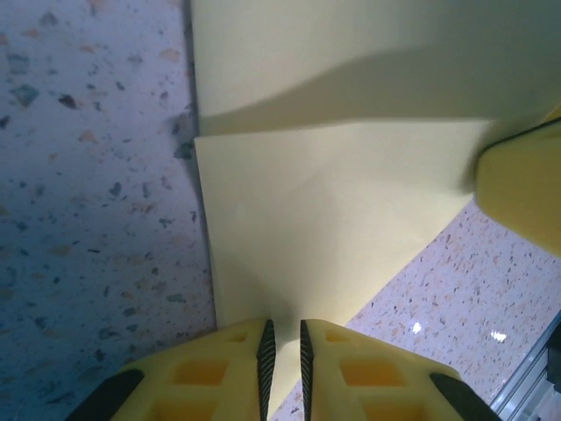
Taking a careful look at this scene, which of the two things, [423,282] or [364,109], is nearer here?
[364,109]

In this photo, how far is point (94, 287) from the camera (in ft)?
0.217

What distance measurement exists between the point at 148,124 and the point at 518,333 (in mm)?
237

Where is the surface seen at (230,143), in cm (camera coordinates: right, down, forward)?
(-1.1, -1.4, 7.2)

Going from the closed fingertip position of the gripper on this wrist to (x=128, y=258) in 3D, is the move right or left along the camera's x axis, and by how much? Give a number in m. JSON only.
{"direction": "left", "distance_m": 0.032}

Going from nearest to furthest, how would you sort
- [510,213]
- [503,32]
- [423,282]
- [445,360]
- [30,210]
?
[30,210]
[510,213]
[503,32]
[423,282]
[445,360]

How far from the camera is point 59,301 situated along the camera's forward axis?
0.064 meters

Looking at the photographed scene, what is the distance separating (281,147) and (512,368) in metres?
0.232

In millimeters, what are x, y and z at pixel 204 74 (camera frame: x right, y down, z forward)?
(-15, -26, 66)

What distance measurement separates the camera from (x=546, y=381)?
26.3 cm

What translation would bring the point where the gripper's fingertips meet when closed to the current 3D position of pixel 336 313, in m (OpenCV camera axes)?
(0.016, -0.003, 0.011)

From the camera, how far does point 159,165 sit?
0.219 feet

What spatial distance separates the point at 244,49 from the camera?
6.8cm

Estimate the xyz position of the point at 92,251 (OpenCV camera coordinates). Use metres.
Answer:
(-0.036, 0.008, 0.064)

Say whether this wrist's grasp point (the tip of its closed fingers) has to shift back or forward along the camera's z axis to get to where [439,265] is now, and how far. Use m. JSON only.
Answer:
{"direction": "forward", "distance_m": 0.041}

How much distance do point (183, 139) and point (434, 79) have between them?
0.231ft

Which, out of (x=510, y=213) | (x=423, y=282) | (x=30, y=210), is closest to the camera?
(x=30, y=210)

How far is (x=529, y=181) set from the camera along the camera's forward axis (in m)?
0.073

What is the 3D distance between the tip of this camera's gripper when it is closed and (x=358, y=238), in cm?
3.4

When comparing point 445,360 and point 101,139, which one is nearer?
point 101,139

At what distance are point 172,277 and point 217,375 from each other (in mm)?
23

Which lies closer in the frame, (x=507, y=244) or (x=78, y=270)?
(x=78, y=270)

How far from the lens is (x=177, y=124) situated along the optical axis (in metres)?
0.067

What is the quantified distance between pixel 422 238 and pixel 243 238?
2.67 inches

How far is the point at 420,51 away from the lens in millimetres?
89

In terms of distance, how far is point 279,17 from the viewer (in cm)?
6.9

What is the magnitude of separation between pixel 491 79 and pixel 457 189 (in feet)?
0.114
